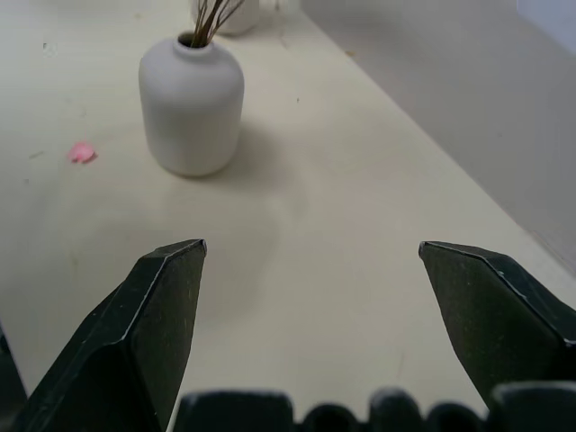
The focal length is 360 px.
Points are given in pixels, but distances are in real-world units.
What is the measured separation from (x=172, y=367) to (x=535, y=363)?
0.226 ft

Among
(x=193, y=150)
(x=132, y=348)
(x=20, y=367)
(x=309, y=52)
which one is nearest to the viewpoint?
(x=132, y=348)

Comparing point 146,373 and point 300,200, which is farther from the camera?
point 300,200

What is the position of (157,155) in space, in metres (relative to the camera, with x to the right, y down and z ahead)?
(-0.100, -0.047, 0.279)

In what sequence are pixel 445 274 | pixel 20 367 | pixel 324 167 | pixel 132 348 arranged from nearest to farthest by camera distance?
pixel 132 348, pixel 445 274, pixel 20 367, pixel 324 167

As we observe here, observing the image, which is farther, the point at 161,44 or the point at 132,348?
the point at 161,44

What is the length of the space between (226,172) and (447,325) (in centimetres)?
24.9

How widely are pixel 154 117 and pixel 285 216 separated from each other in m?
0.129

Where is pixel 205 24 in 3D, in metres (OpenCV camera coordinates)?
(-0.051, -0.124, 0.229)

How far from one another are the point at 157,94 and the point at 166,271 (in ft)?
0.632

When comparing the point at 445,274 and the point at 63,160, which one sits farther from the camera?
the point at 63,160

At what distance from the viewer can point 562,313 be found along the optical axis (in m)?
0.061

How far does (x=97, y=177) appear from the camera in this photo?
276 millimetres

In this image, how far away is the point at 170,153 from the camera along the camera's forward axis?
10.51 inches

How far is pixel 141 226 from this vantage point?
265 mm

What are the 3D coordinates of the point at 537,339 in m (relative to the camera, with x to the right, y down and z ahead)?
(0.044, 0.022, 0.061)

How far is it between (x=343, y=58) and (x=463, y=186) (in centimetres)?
22.0

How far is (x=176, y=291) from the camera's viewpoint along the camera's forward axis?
0.077 metres

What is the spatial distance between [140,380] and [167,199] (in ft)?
0.774

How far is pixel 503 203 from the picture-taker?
0.392 m

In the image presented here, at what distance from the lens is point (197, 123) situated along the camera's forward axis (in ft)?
0.784

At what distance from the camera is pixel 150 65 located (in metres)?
0.231

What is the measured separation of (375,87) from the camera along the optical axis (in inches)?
17.38
